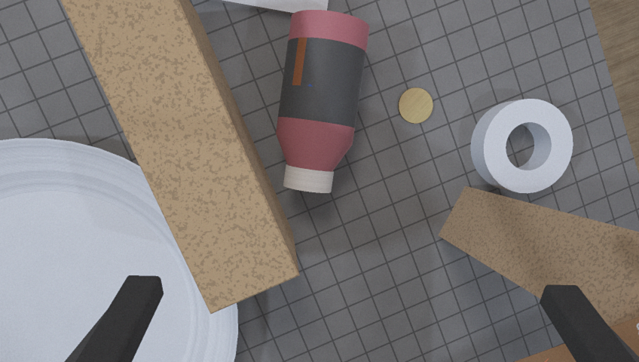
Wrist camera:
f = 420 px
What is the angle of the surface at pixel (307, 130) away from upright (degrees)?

75

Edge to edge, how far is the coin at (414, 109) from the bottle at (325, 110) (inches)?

1.4

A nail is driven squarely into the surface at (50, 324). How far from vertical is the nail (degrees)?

0

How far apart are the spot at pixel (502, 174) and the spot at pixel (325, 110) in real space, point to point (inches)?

5.1

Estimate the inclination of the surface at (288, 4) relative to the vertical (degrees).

90

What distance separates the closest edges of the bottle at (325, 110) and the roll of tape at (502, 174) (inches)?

3.4

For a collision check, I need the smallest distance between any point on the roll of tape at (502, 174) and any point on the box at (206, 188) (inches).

5.3

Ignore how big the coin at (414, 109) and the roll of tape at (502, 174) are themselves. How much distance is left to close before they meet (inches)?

1.3

